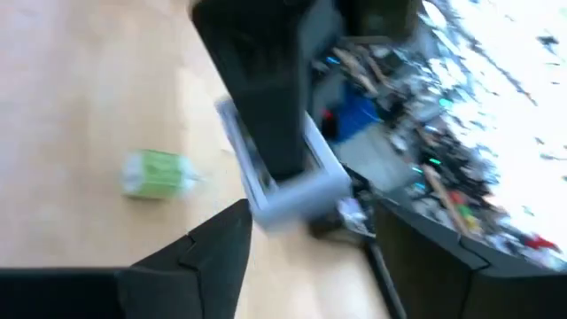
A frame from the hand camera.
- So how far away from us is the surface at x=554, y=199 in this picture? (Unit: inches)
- 117 in
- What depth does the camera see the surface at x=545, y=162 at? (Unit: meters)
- 3.14 m
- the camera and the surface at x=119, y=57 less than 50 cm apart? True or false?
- True
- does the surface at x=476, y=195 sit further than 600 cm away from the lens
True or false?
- False
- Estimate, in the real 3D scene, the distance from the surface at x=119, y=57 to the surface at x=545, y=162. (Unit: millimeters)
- 4178 mm
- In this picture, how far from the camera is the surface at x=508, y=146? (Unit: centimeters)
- 345 cm
